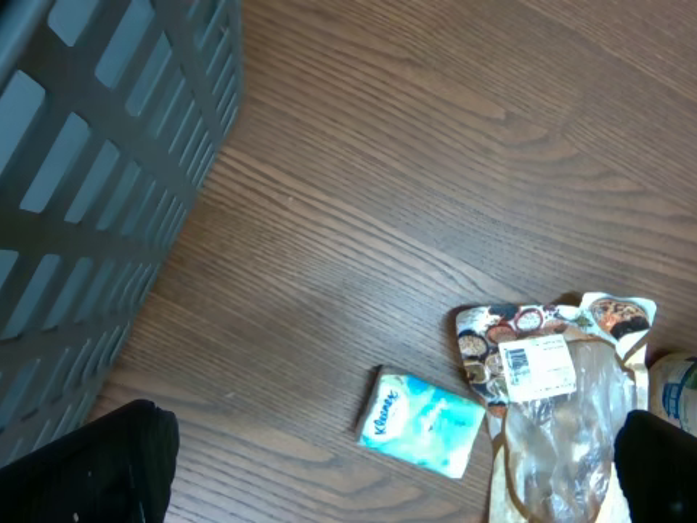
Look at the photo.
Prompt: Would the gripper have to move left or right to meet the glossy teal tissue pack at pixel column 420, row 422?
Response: right

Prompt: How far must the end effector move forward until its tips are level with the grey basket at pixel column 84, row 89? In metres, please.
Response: 0.062m

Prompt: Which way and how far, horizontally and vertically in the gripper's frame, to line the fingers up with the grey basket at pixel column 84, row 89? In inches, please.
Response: 3.2in to the left, 2.3in up

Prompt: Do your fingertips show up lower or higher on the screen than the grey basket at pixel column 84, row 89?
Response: lower

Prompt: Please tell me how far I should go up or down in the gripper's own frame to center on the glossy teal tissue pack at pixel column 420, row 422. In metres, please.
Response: 0.158m down

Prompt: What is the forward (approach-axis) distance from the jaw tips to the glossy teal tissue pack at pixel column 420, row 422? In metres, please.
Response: 0.161m

